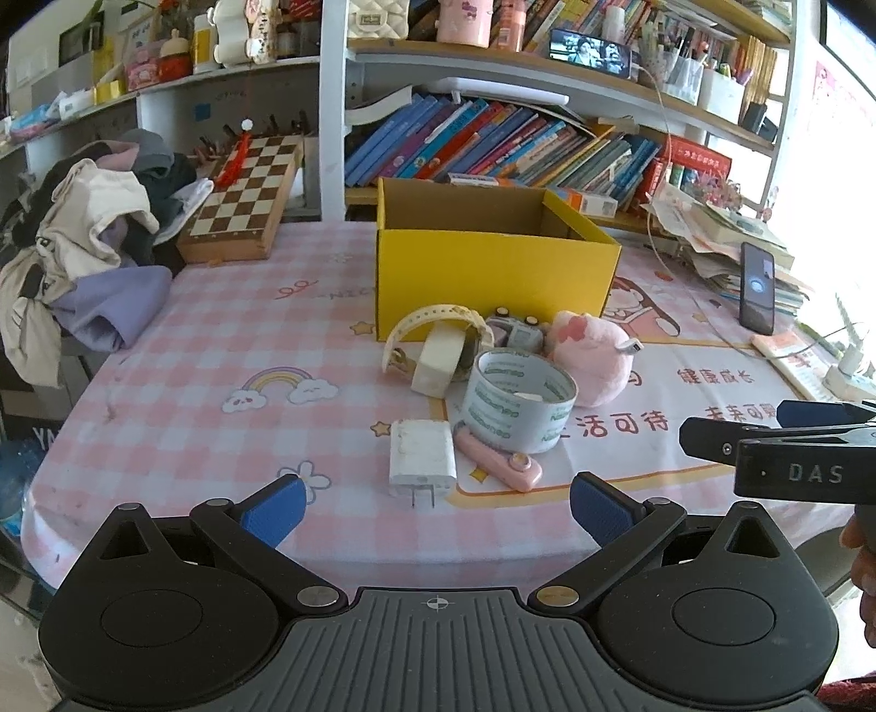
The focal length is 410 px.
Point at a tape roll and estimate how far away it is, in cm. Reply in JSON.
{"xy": [517, 400], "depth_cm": 26.8}
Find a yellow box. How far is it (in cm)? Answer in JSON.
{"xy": [493, 273], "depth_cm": 36.0}
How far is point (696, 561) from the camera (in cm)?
6.1
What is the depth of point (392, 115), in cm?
63.4
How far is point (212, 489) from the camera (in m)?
0.25
